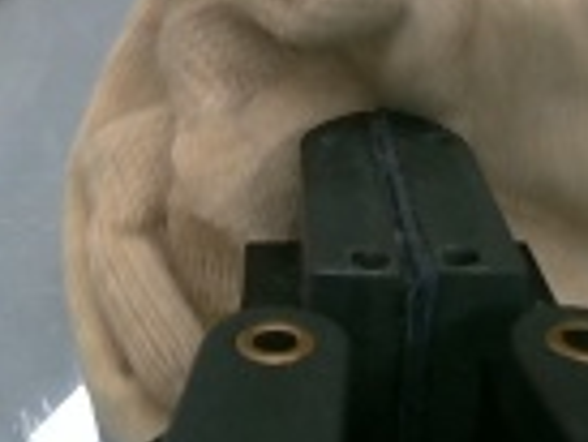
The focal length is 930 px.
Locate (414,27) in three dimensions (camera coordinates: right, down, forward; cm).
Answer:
(1.0, -1.7, 7.9)

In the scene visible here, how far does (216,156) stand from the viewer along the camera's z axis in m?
0.086

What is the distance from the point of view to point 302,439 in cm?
4.9

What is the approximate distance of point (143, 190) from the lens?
0.090 meters

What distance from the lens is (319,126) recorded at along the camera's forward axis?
84 millimetres

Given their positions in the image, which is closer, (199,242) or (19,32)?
(199,242)

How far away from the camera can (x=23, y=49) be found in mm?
137

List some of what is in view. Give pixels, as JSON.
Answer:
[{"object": "beige sock", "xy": [487, 36]}]

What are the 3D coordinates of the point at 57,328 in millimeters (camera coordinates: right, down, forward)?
(-30, 13, 119)

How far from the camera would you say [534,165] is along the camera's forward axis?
83 mm

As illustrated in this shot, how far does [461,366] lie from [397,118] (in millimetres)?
28

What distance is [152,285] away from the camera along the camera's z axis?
87mm

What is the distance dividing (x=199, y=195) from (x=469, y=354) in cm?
3.3

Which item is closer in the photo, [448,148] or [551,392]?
[551,392]

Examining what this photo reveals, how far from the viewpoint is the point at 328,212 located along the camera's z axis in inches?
2.74
